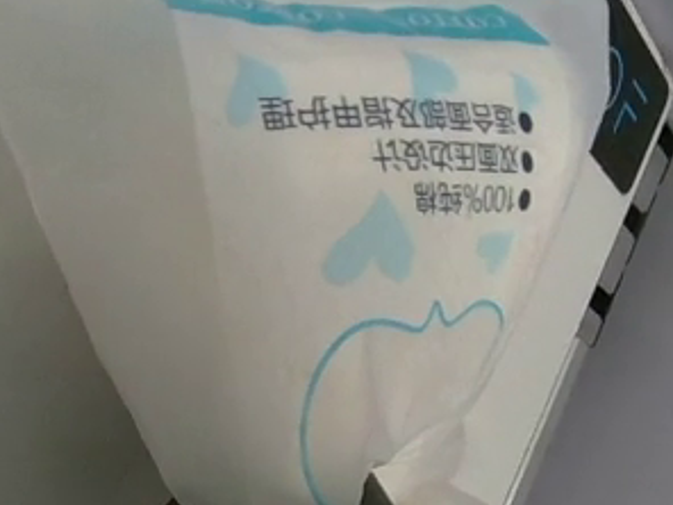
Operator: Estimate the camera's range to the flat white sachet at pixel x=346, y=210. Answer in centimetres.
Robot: roughly 11.4 centimetres
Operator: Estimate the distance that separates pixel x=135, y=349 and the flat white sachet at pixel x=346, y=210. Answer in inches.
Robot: roughly 1.3 inches
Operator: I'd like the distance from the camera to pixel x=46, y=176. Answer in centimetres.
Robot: roughly 11.3 centimetres
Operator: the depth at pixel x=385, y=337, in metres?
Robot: roughly 0.121 metres
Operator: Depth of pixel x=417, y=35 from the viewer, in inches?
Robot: roughly 5.0 inches
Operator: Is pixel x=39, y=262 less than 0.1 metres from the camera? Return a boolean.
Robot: false
